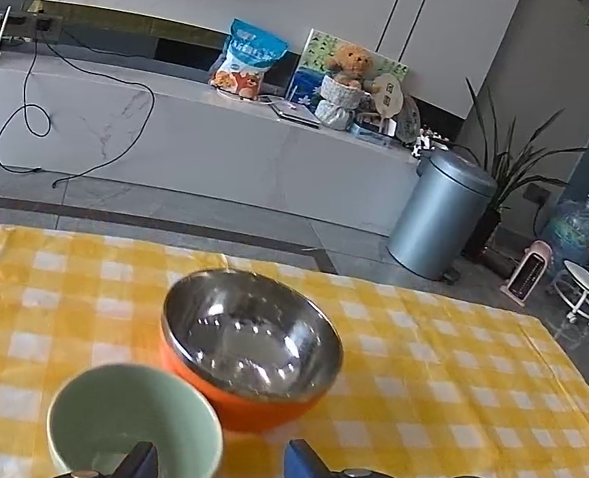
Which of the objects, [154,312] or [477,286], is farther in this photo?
[477,286]

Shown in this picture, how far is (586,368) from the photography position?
66.87 inches

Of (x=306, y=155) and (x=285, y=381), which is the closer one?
(x=285, y=381)

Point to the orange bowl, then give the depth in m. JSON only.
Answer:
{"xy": [250, 347], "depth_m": 0.358}

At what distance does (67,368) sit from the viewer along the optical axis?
1.065 ft

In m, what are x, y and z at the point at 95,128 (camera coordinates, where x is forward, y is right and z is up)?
(1.359, -0.554, 0.335)

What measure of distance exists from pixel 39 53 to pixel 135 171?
0.499 meters

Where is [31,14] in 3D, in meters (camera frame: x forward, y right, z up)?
(1.334, -0.778, 0.748)

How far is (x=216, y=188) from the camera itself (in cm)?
156.8

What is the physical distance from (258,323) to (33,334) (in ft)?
0.558

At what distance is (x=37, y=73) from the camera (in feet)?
4.017

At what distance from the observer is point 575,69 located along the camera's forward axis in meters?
1.964

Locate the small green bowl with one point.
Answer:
(135,432)

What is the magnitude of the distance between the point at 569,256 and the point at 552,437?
1.971m

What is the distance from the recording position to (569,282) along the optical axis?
2022 millimetres

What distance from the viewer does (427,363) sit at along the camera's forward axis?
19.86 inches

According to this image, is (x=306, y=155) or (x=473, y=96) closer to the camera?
(x=306, y=155)

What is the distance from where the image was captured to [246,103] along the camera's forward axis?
5.114 ft

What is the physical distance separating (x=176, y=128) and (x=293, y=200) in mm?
450
